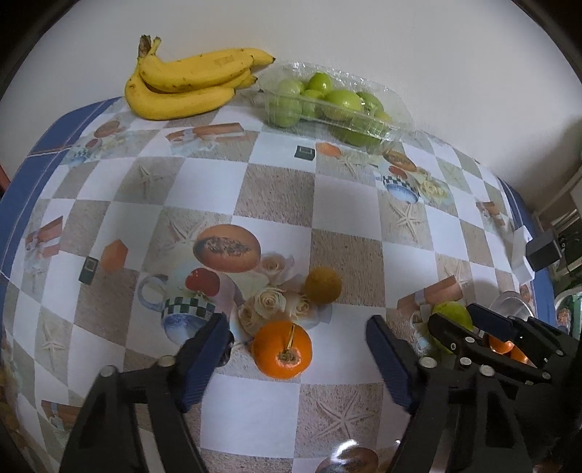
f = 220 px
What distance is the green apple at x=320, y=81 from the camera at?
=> 24.2 centimeters
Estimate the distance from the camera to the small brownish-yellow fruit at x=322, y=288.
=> 15.0 centimeters
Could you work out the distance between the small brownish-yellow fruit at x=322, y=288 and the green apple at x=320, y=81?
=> 28.2 centimeters
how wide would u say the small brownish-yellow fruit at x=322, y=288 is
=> 2.6 centimeters
